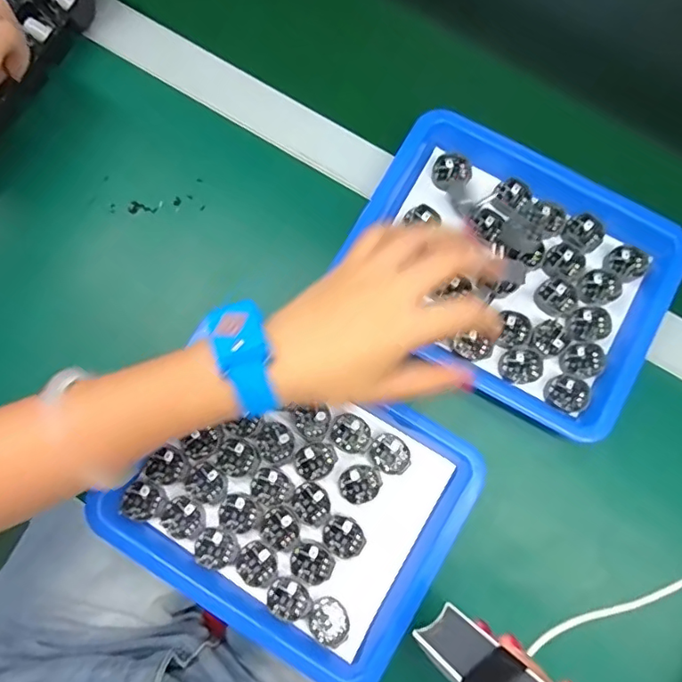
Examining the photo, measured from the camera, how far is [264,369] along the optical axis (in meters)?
0.268

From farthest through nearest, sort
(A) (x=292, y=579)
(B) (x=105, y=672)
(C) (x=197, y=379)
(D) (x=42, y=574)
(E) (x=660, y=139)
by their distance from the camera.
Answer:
(E) (x=660, y=139), (D) (x=42, y=574), (B) (x=105, y=672), (A) (x=292, y=579), (C) (x=197, y=379)

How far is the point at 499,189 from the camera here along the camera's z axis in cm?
39.3

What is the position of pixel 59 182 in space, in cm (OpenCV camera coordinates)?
(-25.0, -14.1, 46.7)

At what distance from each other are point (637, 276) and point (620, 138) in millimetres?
1342

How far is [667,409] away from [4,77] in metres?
0.537

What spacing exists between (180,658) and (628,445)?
1.298ft

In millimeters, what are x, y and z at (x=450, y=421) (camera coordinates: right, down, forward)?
(83, 61, 400)

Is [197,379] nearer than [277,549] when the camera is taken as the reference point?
Yes

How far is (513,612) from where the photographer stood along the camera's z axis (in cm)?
34.5

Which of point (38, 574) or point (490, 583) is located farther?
point (38, 574)

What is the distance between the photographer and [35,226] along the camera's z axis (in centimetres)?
47.0

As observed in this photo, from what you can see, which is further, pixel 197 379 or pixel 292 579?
pixel 292 579

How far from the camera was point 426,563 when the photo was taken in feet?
1.103

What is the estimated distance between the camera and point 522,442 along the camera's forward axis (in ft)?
1.285

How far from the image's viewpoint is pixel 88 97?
453 millimetres

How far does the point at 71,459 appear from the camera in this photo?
0.878 feet

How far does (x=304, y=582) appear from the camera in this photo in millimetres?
345

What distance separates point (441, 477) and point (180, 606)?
0.309 meters

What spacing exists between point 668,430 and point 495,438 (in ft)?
0.412

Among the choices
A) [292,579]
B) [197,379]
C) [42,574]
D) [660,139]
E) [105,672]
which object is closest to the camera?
[197,379]

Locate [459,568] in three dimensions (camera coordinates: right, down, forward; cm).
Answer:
(8.1, 15.5, 36.0)

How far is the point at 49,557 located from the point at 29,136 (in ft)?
1.129
